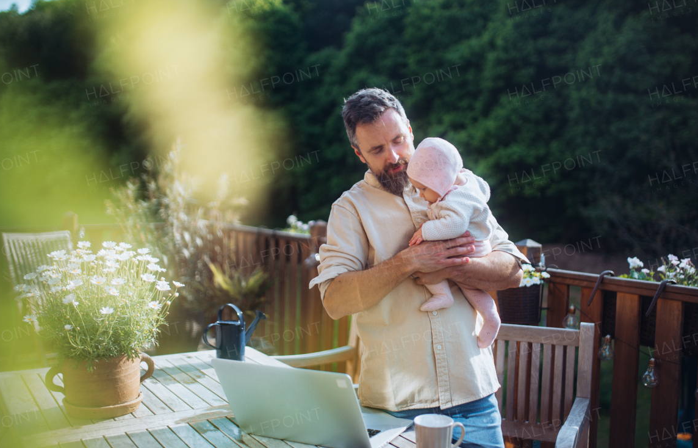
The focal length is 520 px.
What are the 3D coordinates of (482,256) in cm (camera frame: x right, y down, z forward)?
(42, 10, 164)

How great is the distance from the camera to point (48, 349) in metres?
3.52

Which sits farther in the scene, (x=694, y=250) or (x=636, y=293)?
(x=694, y=250)

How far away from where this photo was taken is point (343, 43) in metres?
13.5

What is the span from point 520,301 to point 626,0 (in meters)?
7.94

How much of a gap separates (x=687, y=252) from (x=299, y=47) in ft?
34.5

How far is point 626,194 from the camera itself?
814cm

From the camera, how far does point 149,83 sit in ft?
45.6

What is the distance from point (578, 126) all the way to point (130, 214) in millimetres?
7109

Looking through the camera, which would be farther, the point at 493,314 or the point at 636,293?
the point at 636,293

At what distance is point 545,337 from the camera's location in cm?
212

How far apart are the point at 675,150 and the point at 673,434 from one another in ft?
22.1

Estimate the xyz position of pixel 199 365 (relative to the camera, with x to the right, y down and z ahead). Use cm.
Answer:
(-61, 58, 216)

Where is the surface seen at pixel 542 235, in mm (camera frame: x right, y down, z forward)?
(3553, 219, 9524)

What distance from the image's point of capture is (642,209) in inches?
298

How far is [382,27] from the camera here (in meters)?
11.9

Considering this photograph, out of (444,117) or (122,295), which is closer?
(122,295)

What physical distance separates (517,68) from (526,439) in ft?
28.5

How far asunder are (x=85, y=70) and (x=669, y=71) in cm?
1416

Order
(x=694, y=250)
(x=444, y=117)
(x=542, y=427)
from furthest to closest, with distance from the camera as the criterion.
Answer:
(x=444, y=117) → (x=694, y=250) → (x=542, y=427)

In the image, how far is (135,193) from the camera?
6.14 metres

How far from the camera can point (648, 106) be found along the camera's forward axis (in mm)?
7928

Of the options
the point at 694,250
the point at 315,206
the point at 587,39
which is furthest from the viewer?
the point at 315,206
